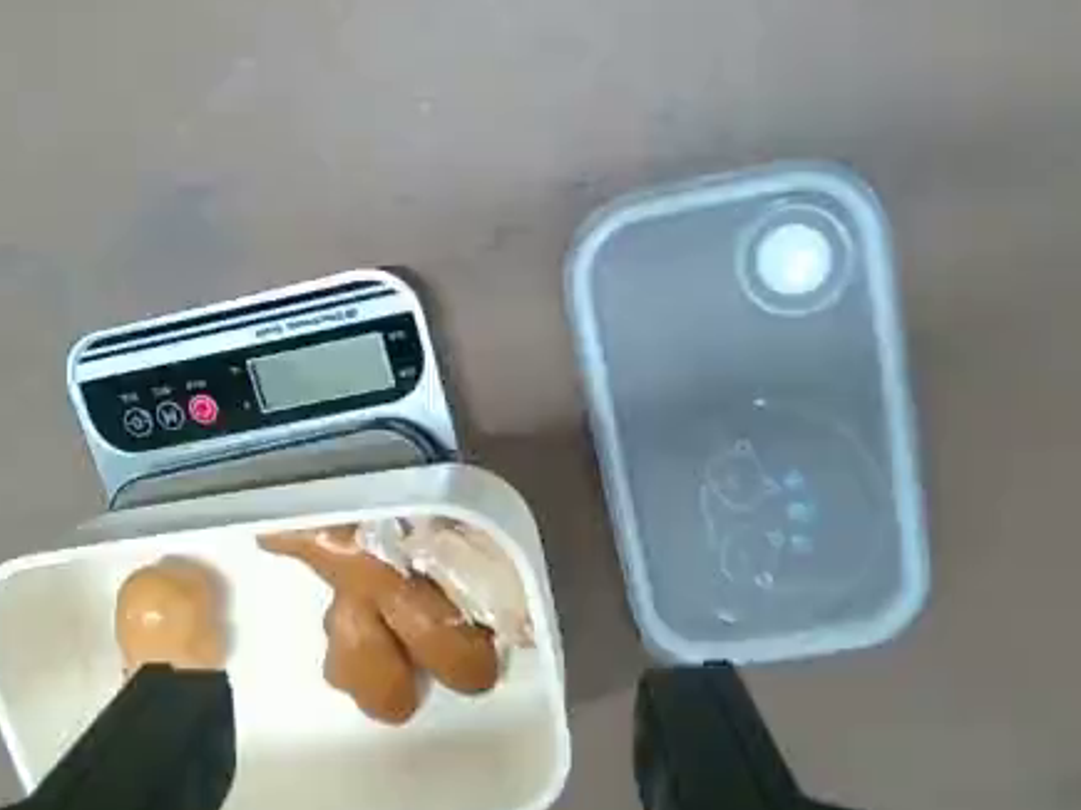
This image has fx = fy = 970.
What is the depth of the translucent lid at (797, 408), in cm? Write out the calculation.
Physical size ≈ 11.6 cm
Edge pixels: (598, 446), (908, 388)
Apparent size = √((908 - 598)² + (446 - 388)²) = 315 px
Depth = focal length × physical size / apparent size = 970 × 11.6 / 315 = 35.7 cm
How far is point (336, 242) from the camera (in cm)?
36.6
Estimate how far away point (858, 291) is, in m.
0.346
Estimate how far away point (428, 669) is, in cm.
35.3
